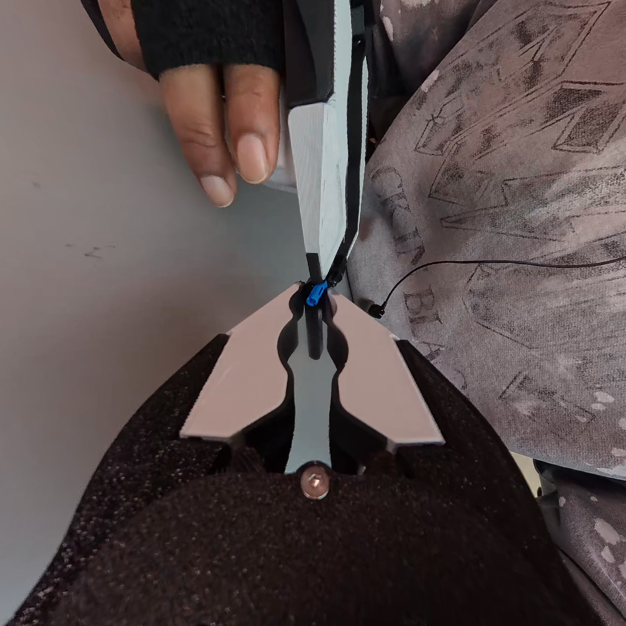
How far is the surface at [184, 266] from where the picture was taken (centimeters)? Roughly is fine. 15 cm
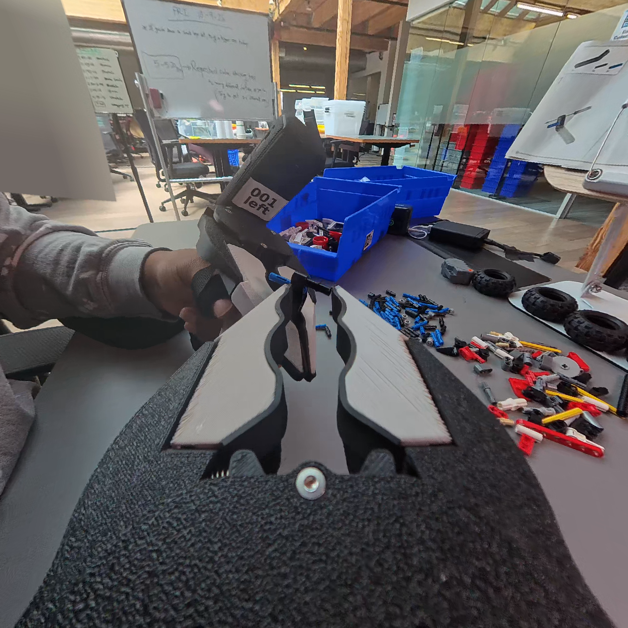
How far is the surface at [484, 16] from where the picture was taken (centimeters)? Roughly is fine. 361 cm
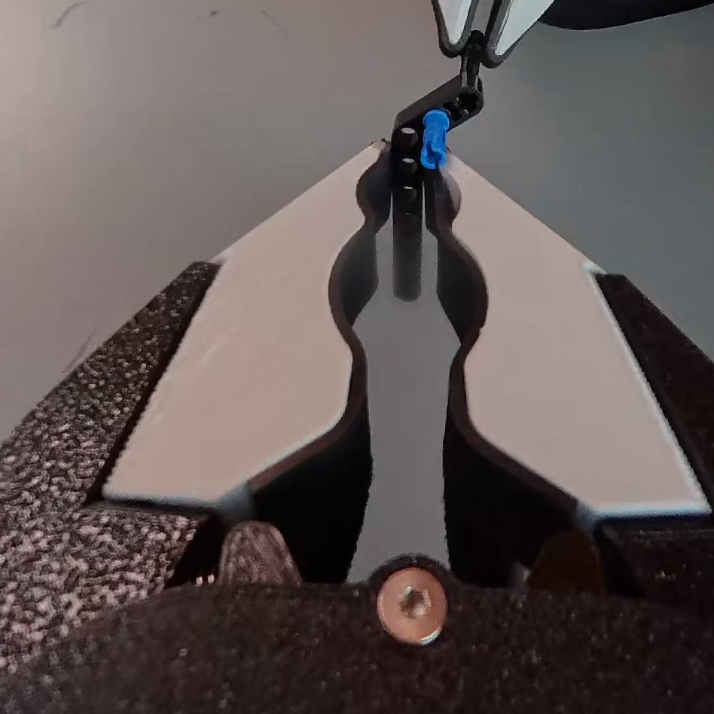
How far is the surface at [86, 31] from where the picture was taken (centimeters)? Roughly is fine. 22 cm
